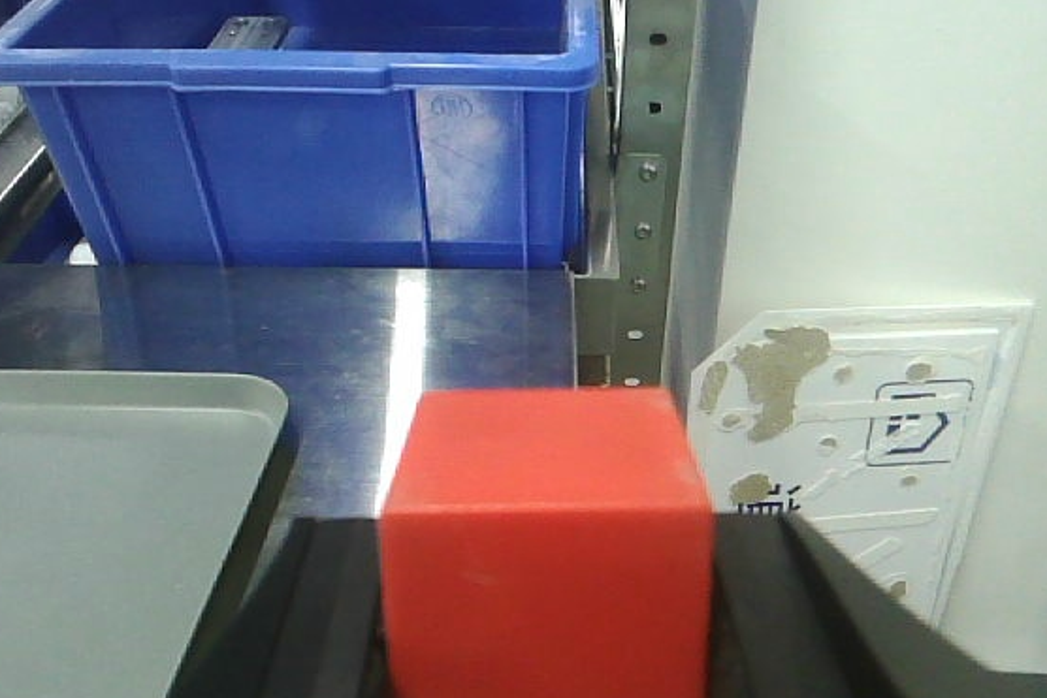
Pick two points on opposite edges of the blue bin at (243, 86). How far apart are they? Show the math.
Physical size ≈ 31.5 cm
Opposite edges: (23, 86), (590, 86)
Size in the image = 590 - 23 = 567 px
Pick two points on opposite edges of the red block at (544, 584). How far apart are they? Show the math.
Physical size ≈ 3.3 cm
Opposite edges: (383, 584), (710, 584)
Size in the image = 710 - 383 = 327 px
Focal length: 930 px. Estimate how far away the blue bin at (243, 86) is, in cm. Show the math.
Depth = focal length × physical size / size in the image = 930 × 31.5 / 567 = 51.7 cm
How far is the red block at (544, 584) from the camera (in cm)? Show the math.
Depth = focal length × physical size / size in the image = 930 × 3.3 / 327 = 9.4 cm
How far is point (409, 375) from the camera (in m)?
0.493
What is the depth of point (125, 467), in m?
0.423
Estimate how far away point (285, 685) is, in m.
0.083
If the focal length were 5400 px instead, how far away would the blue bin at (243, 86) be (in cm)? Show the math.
Depth = focal length × physical size / size in the image = 5400 × 31.5 / 567 = 300.0 cm
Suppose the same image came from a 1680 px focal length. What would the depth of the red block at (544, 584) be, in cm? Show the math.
Depth = focal length × physical size / size in the image = 1680 × 3.3 / 327 = 17.0 cm
